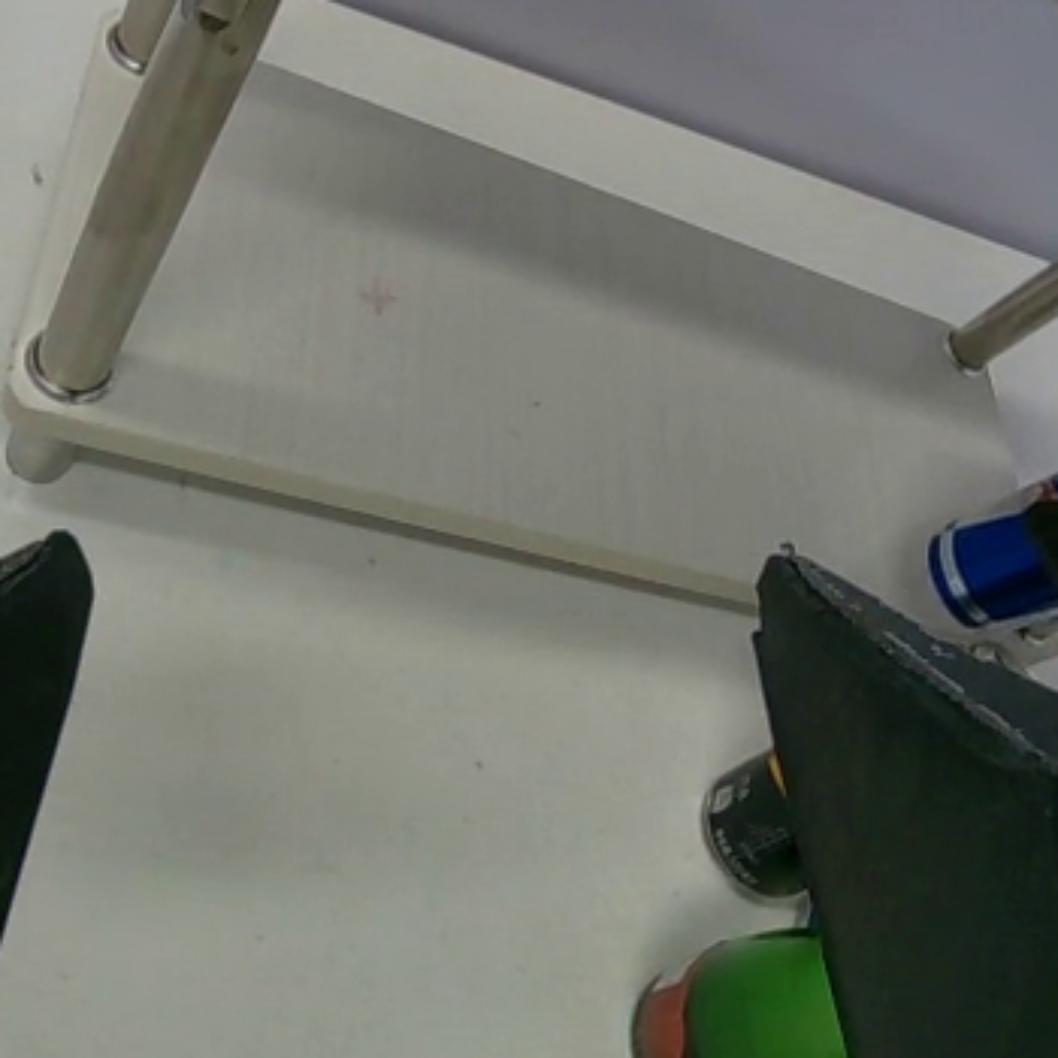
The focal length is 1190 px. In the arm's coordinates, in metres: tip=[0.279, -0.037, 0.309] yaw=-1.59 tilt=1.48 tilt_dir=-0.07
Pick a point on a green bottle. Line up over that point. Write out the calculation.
Green bottle: at (733, 1038)
Going straight down, the gripper lands at: (18, 955)
Error right in the image ≈ 0.229 m
Error up in the image ≈ -0.016 m
Image right, in the arm's axes = (cos(yaw), sin(yaw)) = (cos(-1.59), sin(-1.59)) = (-0.019, -1.000)
Image up, in the arm's axes = (-sin(yaw), cos(yaw)) = (1.000, -0.019)
Move = error right × image right + error up × image up = 0.229 × (-0.019, -1.000) + (-0.016) × (1.000, -0.019) = (-0.020, -0.229) m
Target = tip + move = (0.279, -0.037) + (-0.020, -0.229) = (0.259, -0.266) m
Length of the move = √((-0.020)² + (-0.229)²) = 0.230 m
Lined up before the move (within 0.02 m)? 0.230 ≥ 0.02, so no
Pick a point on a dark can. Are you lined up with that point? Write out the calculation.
Dark can: at (748, 811)
Going straight down, the gripper lands at: (18, 955)
Error right in the image ≈ 0.270 m
Error up in the image ≈ 0.074 m
Image right, in the arm's axes = (cos(yaw), sin(yaw)) = (cos(-1.59), sin(-1.59)) = (-0.019, -1.000)
Image up, in the arm's axes = (-sin(yaw), cos(yaw)) = (1.000, -0.019)
Move = error right × image right + error up × image up = 0.270 × (-0.019, -1.000) + 0.074 × (1.000, -0.019) = (0.069, -0.271) m
Target = tip + move = (0.279, -0.037) + (0.069, -0.271) = (0.348, -0.308) m
Length of the move = √(0.069² + (-0.271)²) = 0.280 m
Lined up (within 0.02 m)? 0.280 ≥ 0.02, so no
